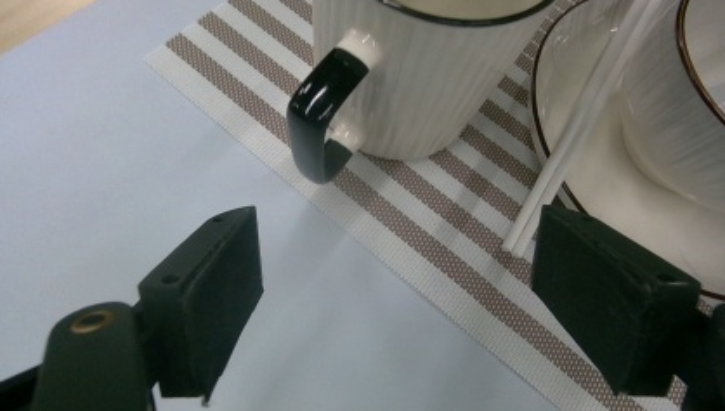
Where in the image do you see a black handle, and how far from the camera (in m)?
(320, 118), 0.112 m

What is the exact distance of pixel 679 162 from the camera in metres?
0.16

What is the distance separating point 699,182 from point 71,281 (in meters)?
0.28

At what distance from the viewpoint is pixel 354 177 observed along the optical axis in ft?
0.64

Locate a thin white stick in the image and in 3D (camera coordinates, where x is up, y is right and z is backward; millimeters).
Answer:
(574, 127), at (37, 99, -175)

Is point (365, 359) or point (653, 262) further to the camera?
point (365, 359)

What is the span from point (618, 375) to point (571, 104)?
0.19 m

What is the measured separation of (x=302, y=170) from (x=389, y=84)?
46mm

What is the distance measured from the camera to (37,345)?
152 mm

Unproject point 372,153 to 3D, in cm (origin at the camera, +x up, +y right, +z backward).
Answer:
(2.6, 0.5, -19.1)

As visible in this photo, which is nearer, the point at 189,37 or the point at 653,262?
the point at 653,262

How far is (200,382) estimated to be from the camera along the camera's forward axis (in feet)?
0.22

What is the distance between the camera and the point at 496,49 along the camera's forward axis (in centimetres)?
12.3

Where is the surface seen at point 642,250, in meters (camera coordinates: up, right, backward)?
(-0.009, 0.055, -0.074)

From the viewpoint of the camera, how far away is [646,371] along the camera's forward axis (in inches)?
2.65

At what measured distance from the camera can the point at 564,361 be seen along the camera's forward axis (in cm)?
17.6

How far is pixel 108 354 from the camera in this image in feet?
0.18

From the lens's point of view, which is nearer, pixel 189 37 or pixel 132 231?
pixel 132 231
